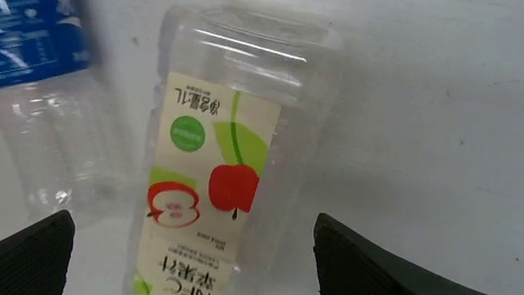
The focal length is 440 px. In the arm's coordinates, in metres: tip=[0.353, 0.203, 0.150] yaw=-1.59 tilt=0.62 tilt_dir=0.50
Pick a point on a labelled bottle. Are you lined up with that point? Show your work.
Labelled bottle: at (250, 79)
Going straight down, the gripper lands at: (233, 175)
Error right in the picture ≈ 0.006 m
Error up in the picture ≈ 0.043 m
Picture right, in the arm's axes = (cos(yaw), sin(yaw)) = (cos(-1.59), sin(-1.59)) = (-0.019, -1.000)
Picture up, in the arm's axes = (-sin(yaw), cos(yaw)) = (1.000, -0.019)
Move = error right × picture right + error up × picture up = 0.006 × (-0.019, -1.000) + 0.043 × (1.000, -0.019) = (0.043, -0.007) m
Target = tip + move = (0.353, 0.203) + (0.043, -0.007) = (0.396, 0.196) m
Length of the move = √(0.043² + (-0.007)²) = 0.044 m
Lined up (within 0.02 m)? 0.044 ≥ 0.02, so no
